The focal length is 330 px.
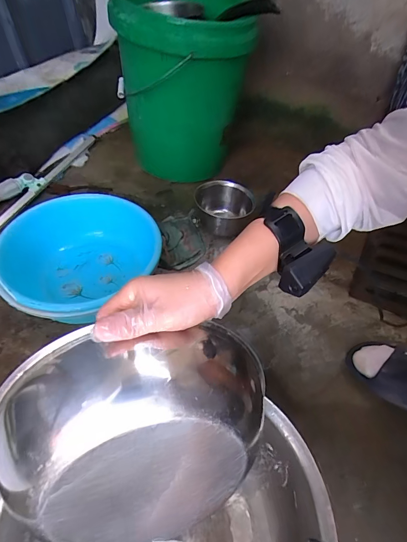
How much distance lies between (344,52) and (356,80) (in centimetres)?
8.0

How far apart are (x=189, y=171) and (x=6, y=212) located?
0.518m

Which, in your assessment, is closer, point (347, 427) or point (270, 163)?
point (347, 427)

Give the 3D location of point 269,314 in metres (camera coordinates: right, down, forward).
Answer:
(0.139, 0.092, 0.677)

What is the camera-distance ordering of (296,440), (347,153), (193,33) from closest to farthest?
(347,153)
(296,440)
(193,33)

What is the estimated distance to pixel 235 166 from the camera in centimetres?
105.6

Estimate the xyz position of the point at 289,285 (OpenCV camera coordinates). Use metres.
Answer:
(0.090, 0.016, 0.337)

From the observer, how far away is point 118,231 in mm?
738

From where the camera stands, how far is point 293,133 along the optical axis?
1.109m

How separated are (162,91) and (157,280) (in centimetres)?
60.7

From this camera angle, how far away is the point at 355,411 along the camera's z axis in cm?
55.6

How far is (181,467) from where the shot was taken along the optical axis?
0.312 m

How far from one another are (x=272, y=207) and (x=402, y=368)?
15.90 inches

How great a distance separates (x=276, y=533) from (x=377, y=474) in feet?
0.663

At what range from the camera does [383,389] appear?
53.2cm

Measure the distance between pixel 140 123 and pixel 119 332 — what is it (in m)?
0.720

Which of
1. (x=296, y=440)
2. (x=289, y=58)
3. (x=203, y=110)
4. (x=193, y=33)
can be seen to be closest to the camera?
(x=296, y=440)

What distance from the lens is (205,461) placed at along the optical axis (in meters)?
0.320

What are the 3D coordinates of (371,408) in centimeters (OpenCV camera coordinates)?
(30.1, 24.6, 55.8)

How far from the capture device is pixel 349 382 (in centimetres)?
58.9

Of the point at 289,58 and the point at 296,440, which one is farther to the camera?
the point at 289,58

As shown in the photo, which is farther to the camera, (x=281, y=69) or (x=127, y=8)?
(x=281, y=69)

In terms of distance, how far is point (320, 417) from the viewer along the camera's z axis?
1.787 ft
